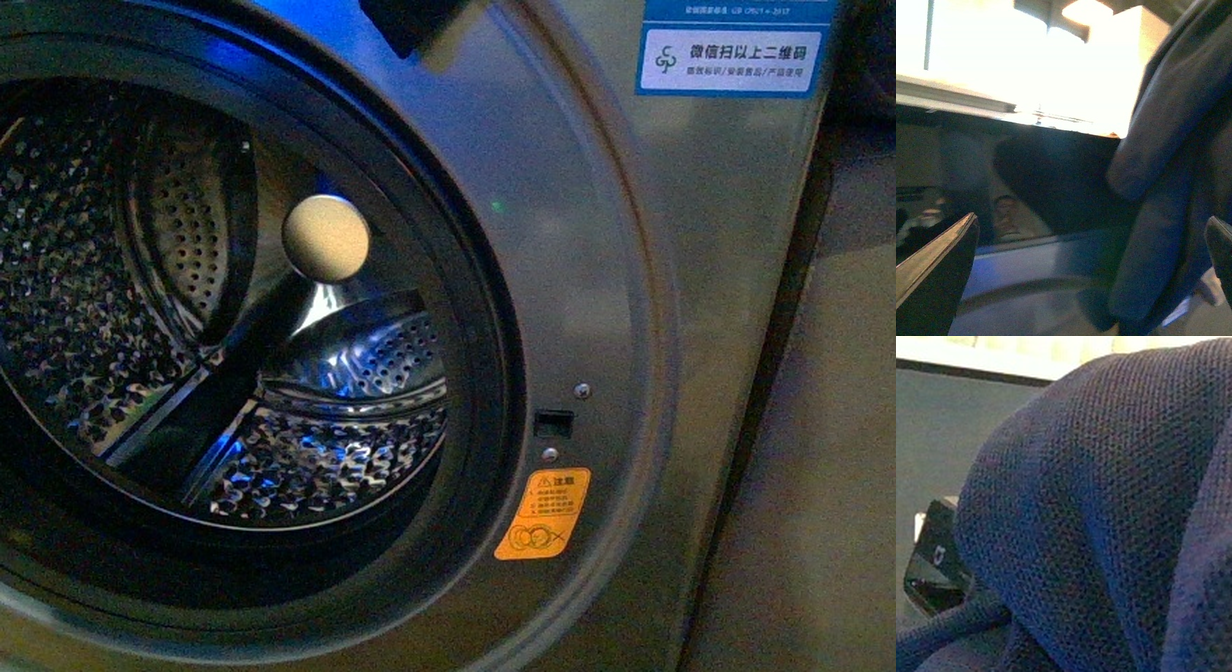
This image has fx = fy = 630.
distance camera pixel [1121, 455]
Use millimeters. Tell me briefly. It's roughly 74 mm from the lens.
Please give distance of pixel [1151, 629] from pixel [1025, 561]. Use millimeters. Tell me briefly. Around 20 mm.
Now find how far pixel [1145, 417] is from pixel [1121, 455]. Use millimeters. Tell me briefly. Close to 6 mm.
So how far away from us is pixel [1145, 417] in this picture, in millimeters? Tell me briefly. It's about 76 mm away.
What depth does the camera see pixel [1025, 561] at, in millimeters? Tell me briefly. That's 81 mm.
